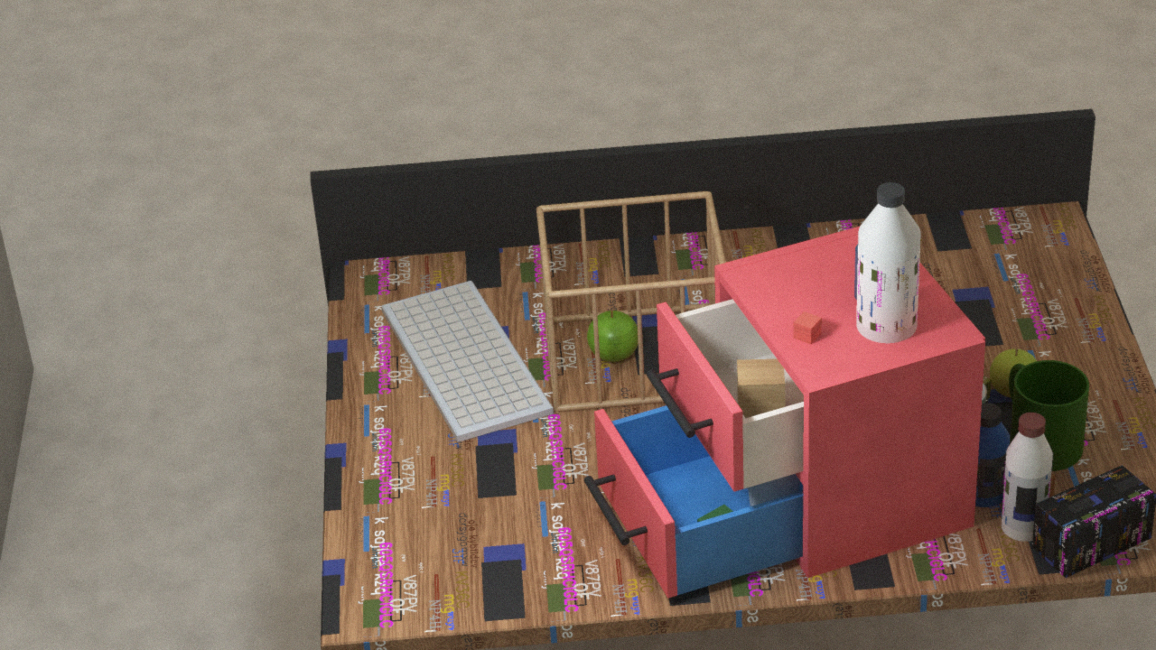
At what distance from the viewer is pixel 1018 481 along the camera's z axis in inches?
112.59

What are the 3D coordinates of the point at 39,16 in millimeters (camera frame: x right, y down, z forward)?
(-1146, -656, 5251)

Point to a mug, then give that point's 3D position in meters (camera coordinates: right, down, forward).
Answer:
(1055,403), at (0.590, 0.098, 3.050)

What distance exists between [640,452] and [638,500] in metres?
0.14

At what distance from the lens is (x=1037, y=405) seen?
2952mm

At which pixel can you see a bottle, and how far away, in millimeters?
(1026,477), 2851 millimeters

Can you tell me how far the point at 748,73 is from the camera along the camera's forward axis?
492.4cm

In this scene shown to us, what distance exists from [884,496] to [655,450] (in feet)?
0.99

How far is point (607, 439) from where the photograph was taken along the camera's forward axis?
9.564 ft

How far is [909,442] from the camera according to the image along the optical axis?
2814 millimetres

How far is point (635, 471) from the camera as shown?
9.343ft

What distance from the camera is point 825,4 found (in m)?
5.12

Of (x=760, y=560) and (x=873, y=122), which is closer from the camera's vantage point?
(x=760, y=560)

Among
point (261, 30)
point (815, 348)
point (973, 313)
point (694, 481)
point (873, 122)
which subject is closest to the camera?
point (815, 348)

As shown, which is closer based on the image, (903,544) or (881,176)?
(903,544)

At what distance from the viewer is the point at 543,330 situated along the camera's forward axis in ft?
10.77

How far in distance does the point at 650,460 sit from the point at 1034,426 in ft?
1.55

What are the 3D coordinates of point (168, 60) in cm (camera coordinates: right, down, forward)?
(-84.3, -54.4, 507.9)

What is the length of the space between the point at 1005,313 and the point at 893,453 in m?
0.52
